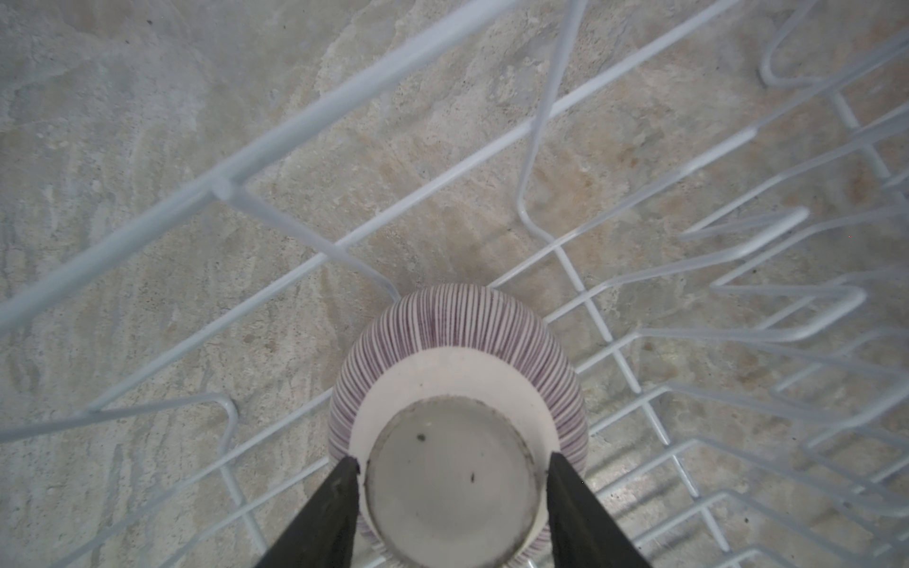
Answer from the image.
How distant is the striped ribbed bowl located at <456, 353> from the gripper fingertips, in inches? Tell me briefly. -> Something like 1.3 inches.
Check the wrist cam and decide if the hand goes up or down to aim at the purple-striped ribbed bowl located at <465, 316>. Answer in a sentence. -> The gripper should go up.
By how much, and which way, is the purple-striped ribbed bowl located at <465, 316> off to the side of the gripper, in inches? Tell me briefly. -> For the purple-striped ribbed bowl located at <465, 316>: 0.3 inches right.
What is the depth gap between the gripper fingertips and the purple-striped ribbed bowl located at <465, 316>, along the approach direction only, in inches? Tell me briefly. -> Looks like 1.2 inches.
